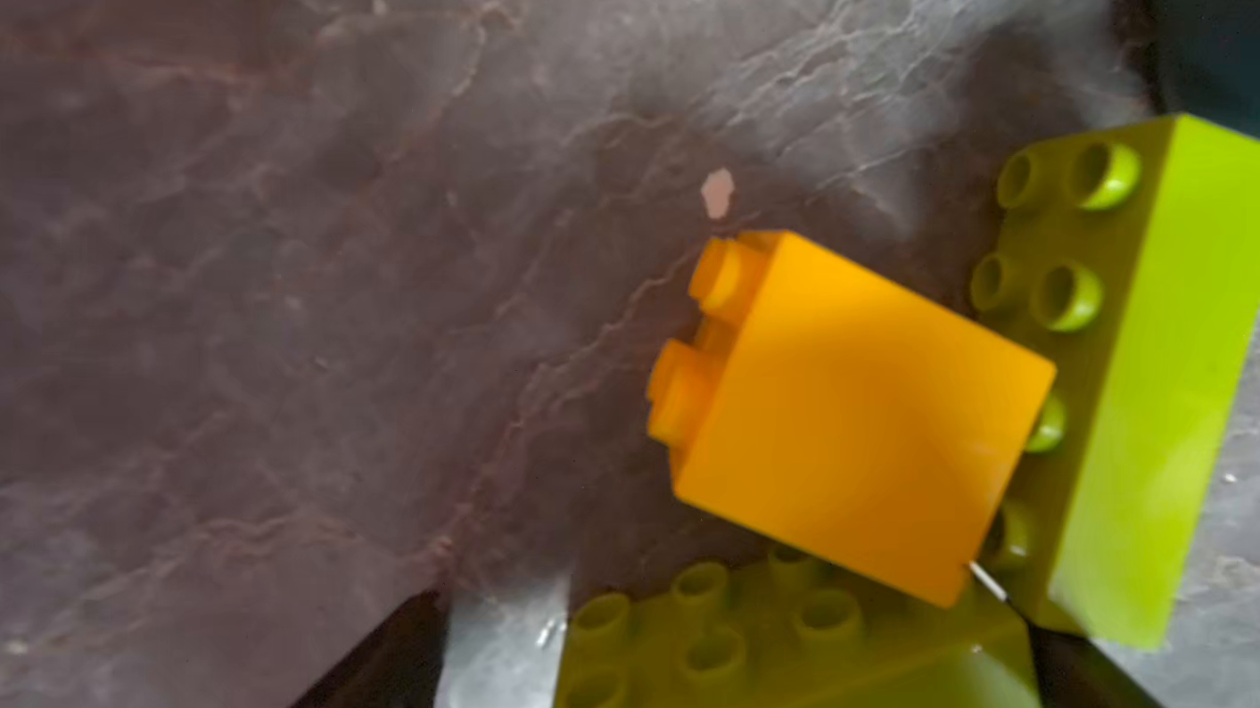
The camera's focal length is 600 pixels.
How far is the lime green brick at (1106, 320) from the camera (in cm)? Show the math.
Physical span ≈ 6.3 cm
Edge pixels: (1020, 611), (1167, 117)
Apparent span = √((1167 − 1020)² + (611 − 117)²) = 515 px
Distance = focal length × physical span ÷ apparent span = 600 × 6.3 ÷ 515 = 7.3 cm
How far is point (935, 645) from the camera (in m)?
0.077
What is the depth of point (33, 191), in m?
0.086
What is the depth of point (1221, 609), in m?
0.118
